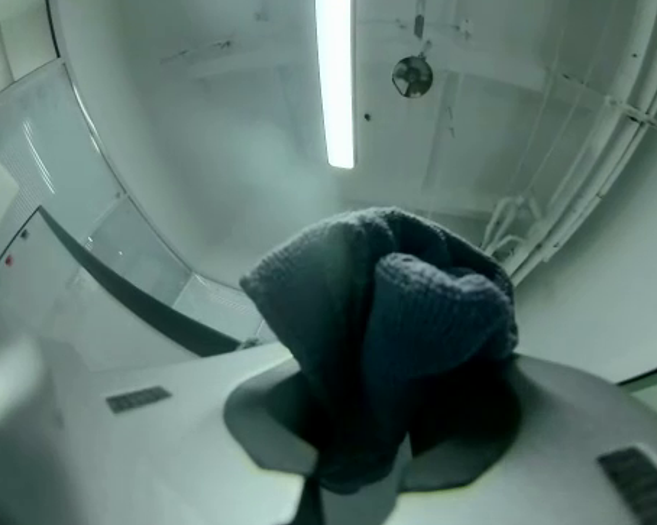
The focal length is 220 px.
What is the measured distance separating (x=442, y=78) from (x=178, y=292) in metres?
3.617

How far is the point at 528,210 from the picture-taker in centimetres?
128.4

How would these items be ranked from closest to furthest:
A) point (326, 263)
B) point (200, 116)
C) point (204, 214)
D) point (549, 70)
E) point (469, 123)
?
point (326, 263)
point (549, 70)
point (469, 123)
point (200, 116)
point (204, 214)

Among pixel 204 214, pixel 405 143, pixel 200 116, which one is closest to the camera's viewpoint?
pixel 405 143

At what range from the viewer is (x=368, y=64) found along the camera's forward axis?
132.4cm

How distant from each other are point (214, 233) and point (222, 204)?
0.402 metres

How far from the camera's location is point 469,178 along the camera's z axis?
178.1cm

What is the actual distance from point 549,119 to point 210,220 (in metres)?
3.792

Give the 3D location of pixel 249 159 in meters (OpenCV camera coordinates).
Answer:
(-1.087, -1.307, 2.668)

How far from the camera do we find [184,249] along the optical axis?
2530 millimetres

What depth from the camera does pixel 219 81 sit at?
185.9cm

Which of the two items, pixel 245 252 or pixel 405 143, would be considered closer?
pixel 405 143

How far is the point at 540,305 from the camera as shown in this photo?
4.699 feet

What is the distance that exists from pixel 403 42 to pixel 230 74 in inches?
70.51

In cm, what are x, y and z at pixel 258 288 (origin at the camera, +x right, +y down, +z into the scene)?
(-2.2, 0.8, 7.0)

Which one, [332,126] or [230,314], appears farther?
[230,314]

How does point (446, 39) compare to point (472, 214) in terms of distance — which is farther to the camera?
point (472, 214)

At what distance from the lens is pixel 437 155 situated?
5.700 ft

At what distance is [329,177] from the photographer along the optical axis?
8.194 feet

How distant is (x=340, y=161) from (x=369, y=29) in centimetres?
112.6

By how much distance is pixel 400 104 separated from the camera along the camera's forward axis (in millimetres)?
1510

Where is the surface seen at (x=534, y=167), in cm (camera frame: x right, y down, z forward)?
(178.3, -78.1, 124.8)

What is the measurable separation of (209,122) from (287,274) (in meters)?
3.080
